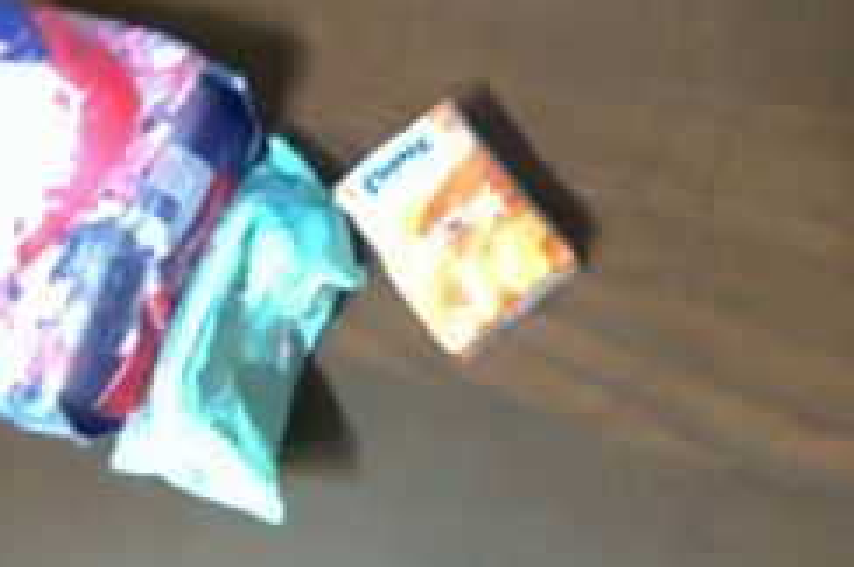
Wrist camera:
Would a coin placed midway between the orange foil-wrapped snack bar and the mint-green packet at (274, 274) be on the left of the mint-green packet at (274, 274) in the photo?

No

If the orange foil-wrapped snack bar stays put and the mint-green packet at (274, 274) is nudged so they touch, which way is the mint-green packet at (274, 274) nudged, left or right, as the camera sees it?

Right

